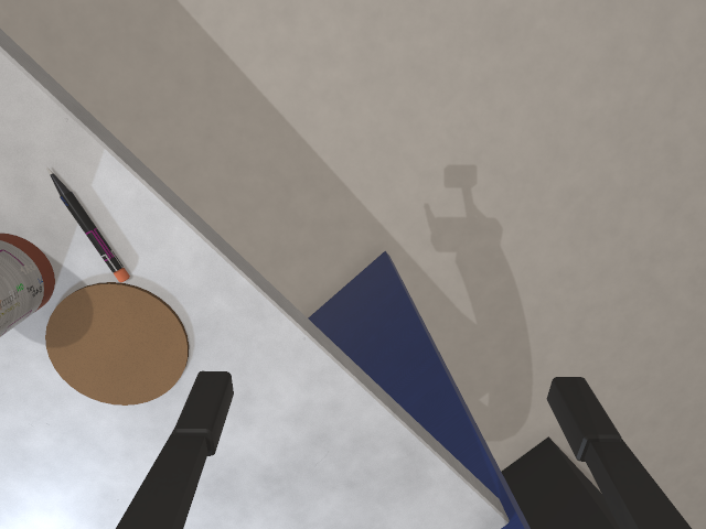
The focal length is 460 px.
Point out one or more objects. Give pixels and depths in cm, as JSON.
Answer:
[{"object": "pen", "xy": [89, 229], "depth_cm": 32.3}, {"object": "coaster", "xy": [117, 343], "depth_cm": 35.6}]

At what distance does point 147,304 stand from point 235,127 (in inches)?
35.89

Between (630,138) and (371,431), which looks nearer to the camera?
(371,431)

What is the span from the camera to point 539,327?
1418 millimetres

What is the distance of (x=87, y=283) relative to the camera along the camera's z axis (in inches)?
13.51

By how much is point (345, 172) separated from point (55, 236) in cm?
94.0

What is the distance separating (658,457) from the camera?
5.316 feet

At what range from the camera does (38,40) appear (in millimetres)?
1072

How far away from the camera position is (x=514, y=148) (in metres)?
1.237

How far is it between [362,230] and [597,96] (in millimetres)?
709

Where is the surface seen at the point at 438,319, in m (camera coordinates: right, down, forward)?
(0.255, 0.163, 1.381)

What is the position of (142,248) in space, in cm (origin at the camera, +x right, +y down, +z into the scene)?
(-15.4, -1.2, 33.8)

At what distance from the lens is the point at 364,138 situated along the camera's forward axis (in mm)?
1199

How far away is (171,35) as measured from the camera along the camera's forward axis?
1090 millimetres

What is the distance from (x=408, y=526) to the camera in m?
0.443

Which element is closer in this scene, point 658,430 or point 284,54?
point 284,54

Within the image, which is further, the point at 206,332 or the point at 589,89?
the point at 589,89

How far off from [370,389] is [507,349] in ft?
3.768
